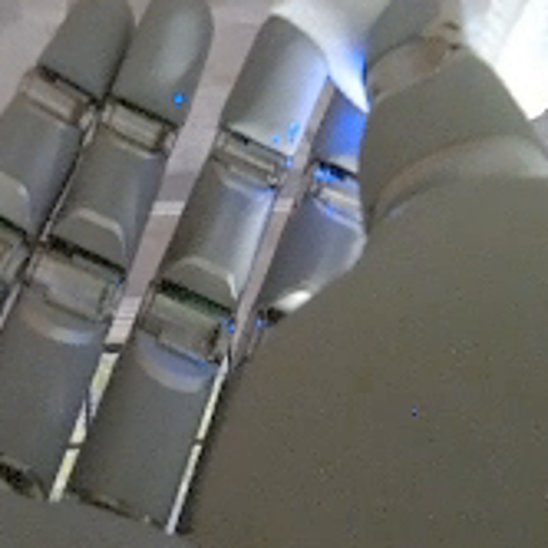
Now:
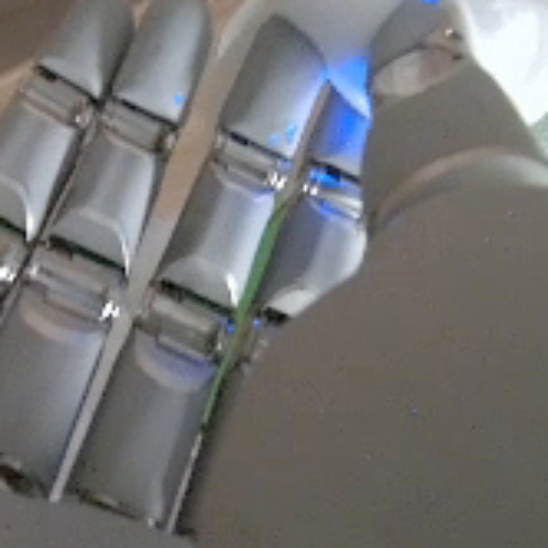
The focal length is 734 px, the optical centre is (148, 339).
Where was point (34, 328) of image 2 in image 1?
moved
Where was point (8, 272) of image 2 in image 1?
moved
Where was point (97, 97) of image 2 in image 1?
moved
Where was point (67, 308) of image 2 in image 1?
moved
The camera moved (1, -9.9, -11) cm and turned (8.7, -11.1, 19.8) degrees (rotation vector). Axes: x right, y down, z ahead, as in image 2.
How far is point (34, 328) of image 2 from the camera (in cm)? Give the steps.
Same point in image 1: it moved, so can't triangulate
Depth by eye ≈ 10.5 cm
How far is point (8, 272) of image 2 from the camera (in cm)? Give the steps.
Same point in image 1: it moved, so can't triangulate
Depth by eye ≈ 10.6 cm
